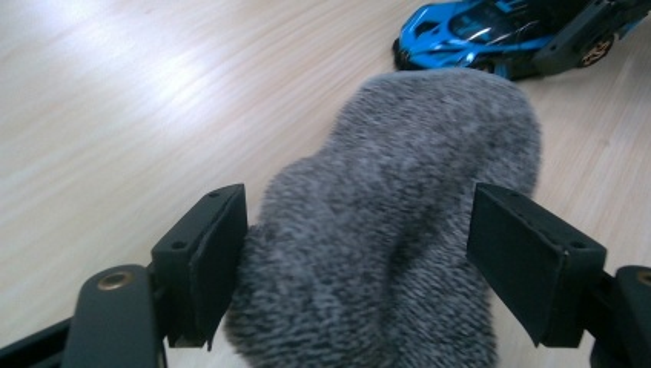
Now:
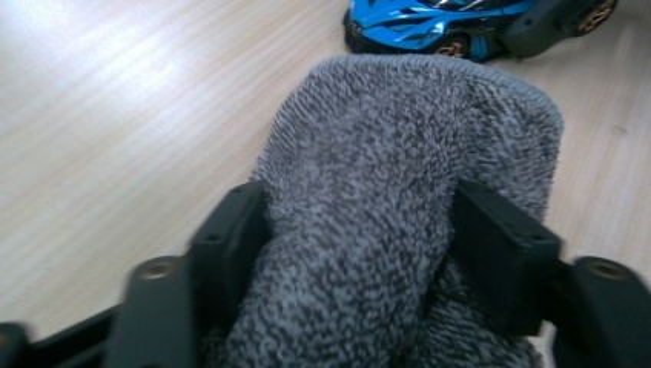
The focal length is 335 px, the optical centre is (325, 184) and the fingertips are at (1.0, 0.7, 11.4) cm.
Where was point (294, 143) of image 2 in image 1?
[355, 136]
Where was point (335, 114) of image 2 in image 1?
[387, 115]
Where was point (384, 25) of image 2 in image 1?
[427, 53]
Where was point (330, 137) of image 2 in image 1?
[385, 131]
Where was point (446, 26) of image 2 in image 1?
[474, 56]
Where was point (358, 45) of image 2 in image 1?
[405, 68]
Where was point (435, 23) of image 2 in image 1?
[466, 54]
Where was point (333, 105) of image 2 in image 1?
[385, 108]
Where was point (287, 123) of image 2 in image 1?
[350, 123]
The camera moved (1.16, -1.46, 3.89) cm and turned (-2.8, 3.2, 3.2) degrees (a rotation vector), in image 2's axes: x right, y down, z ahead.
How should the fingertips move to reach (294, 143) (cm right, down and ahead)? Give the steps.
Match in image 1: (355, 136)
Lens distortion: small
Corrected for the turn = (355, 136) rotated by (2.8, -3.2, -3.2) degrees = (333, 118)
Parallax in x = 333 - 294 = 39 px
Pixels from centre = 333 - 325 = 8 px
Depth = (focal length · move right - pixels from centre · move ahead) / parallax = (335 · 1.16 - 8 · 3.89) / 39 = (388.6 - 31.12) / 39 = 357.48 / 39 = 9.2 cm
Right of the camera = (x - centre x) · depth / focal length = (294 - 325) · 9.2 / 335 = -0.9 cm
Down from the camera = (y - centre y) · depth / focal length = (143 - 184) · 9.2 / 335 = -1.1 cm
From the fingertips = (right, down, depth) - fingertips = (-0.9, -1.1, 9.2) - (1.0, 0.7, 11.4) = (-1.9, -1.8, -2.2) cm
Is that point where the fingertips would close? no
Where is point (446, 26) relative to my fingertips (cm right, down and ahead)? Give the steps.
Match in image 1: (474, 56)
Lens distortion: small
Corrected for the turn = (474, 56) rotated by (2.8, -3.2, -3.2) degrees = (447, 32)
Parallax in y = 32 - 26 = 6 px, too small to triangulate
Depth by eye ≈ 14.7 cm
Right of the camera = (x - centre x) · depth / focal length = (446 - 325) · 14.7 / 335 = 5.3 cm
Down from the camera = (y - centre y) · depth / focal length = (26 - 184) · 14.7 / 335 = -6.9 cm
From the fingertips = (right, down, depth) - fingertips = (5.3, -6.9, 14.7) - (1.0, 0.7, 11.4) = (4.3, -7.6, 3.3) cm
Is that point where the fingertips would close? no
